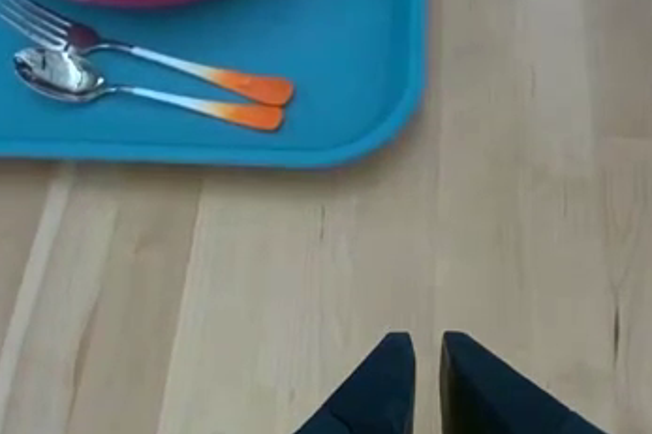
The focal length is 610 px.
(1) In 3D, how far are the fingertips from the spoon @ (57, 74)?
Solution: About 35.9 centimetres straight-line.
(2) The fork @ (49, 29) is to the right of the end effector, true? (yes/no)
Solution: no
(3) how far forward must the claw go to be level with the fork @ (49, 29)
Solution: Around 33.5 centimetres to go.
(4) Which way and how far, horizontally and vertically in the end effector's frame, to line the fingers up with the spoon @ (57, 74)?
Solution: Move 20.3 centimetres to the left and 3.1 centimetres up.
